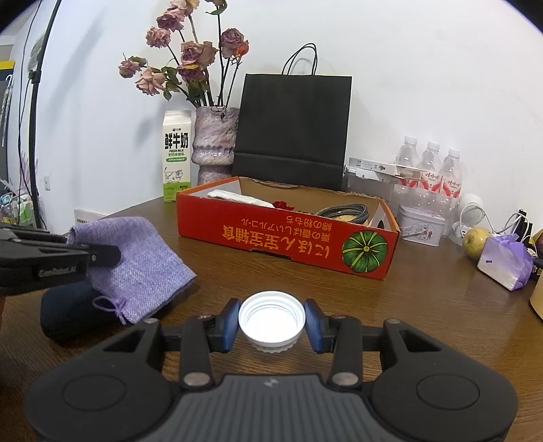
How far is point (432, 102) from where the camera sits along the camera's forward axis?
465 mm

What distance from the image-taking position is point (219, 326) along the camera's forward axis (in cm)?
9.7

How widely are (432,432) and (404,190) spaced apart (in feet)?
1.93

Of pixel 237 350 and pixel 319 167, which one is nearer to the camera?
pixel 237 350

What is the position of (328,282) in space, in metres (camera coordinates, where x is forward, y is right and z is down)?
(0.304, 0.069, 0.046)

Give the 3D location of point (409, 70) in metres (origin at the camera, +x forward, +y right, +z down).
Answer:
(0.453, 0.349, -0.443)

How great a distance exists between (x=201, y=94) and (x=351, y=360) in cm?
64.3

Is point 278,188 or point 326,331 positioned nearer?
point 326,331

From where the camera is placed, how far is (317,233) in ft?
1.05

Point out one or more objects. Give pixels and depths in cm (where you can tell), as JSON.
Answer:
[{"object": "red box", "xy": [288, 238], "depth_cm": 33.4}, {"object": "white packet", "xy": [237, 198]}, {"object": "cable", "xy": [345, 211]}, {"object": "white bottle cap", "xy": [270, 318], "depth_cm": 13.0}, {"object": "black bag", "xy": [291, 133], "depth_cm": 51.0}]

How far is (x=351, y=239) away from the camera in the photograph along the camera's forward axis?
30.7 cm

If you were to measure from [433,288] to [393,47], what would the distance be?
1.935 ft

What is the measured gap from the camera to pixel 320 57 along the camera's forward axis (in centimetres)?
51.3

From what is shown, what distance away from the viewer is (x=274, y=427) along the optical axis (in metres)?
0.04

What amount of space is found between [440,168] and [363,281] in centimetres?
42.8

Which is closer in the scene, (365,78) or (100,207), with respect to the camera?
(365,78)

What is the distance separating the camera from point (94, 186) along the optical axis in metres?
0.90

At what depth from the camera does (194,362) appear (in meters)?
0.06
